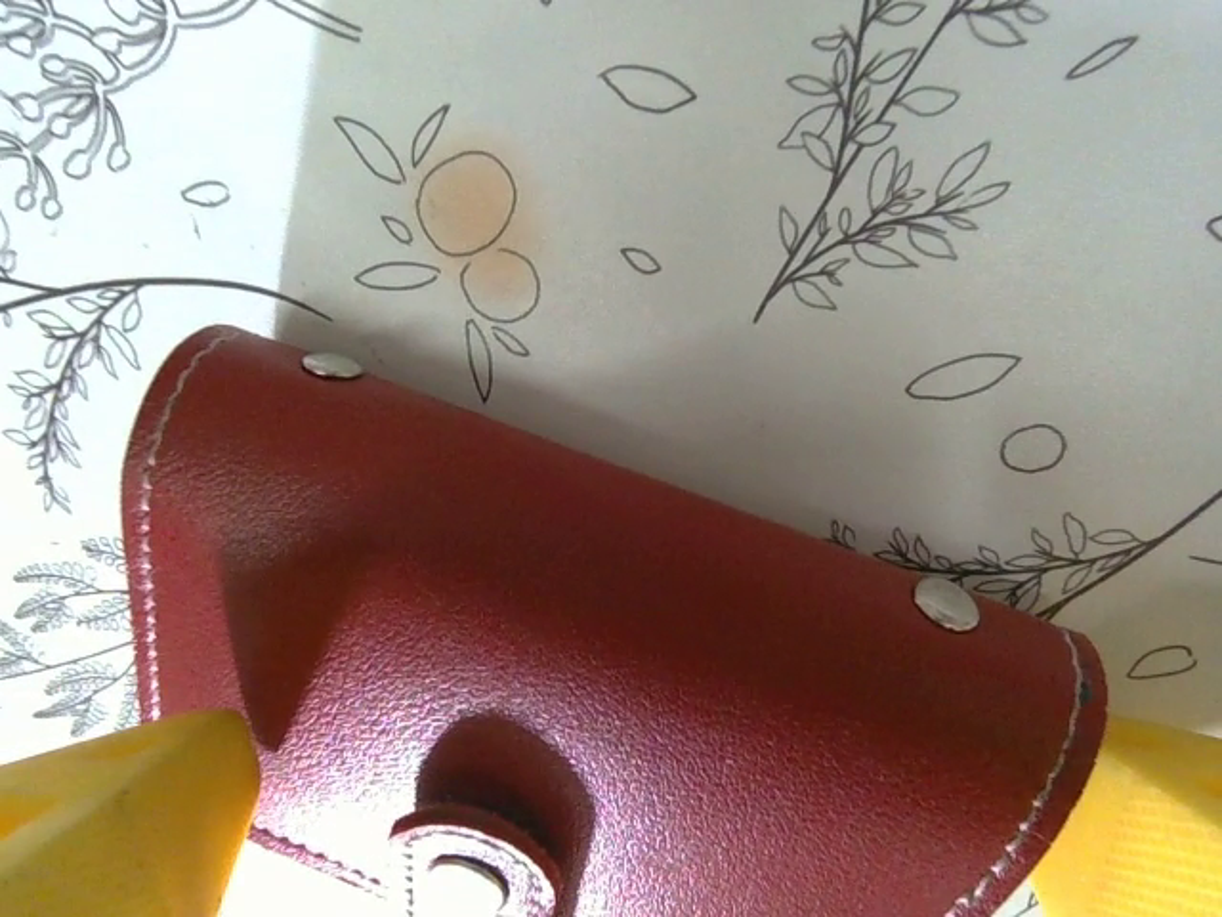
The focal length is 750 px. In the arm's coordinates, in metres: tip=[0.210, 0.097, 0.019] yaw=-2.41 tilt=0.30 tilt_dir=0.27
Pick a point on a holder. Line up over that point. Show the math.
Holder: at (573, 648)
Spot straight below the gripper: (626, 742)
Error right in the image ≈ -0.002 m
Error up in the image ≈ 0.022 m
Image right, in the arm's axes = (cos(yaw), sin(yaw)) = (cos(-2.41), sin(-2.41)) = (-0.744, -0.668)
Image up, in the arm's axes = (-sin(yaw), cos(yaw)) = (0.668, -0.744)
Move = error right × image right + error up × image up = -0.002 × (-0.744, -0.668) + 0.022 × (0.668, -0.744) = (0.016, -0.015) m
Goal = tip + move = (0.210, 0.097) + (0.016, -0.015) = (0.226, 0.082) m
Distance to move = √(0.016² + (-0.015)²) = 0.022 m
Lined up already (within 0.02 m)? 0.022 ≥ 0.02, so no
